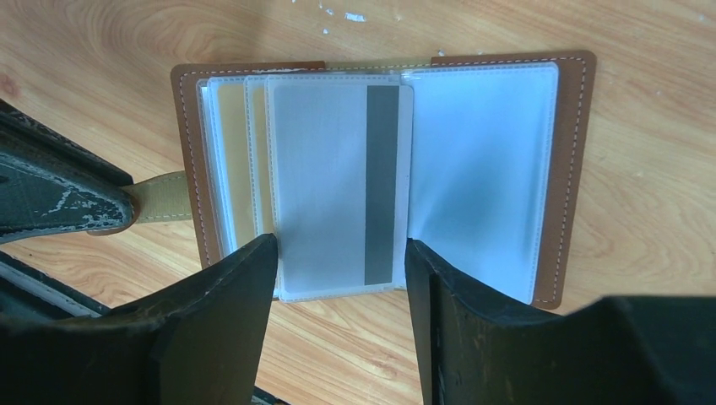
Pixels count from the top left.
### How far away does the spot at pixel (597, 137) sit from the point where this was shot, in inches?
5.4 in

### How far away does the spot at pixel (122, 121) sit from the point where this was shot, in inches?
7.3 in

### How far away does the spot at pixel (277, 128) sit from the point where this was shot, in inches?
5.4 in

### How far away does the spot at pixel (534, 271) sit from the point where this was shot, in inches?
6.1 in

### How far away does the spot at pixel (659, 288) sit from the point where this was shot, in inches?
5.8 in

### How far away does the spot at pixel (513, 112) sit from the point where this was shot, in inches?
5.4 in

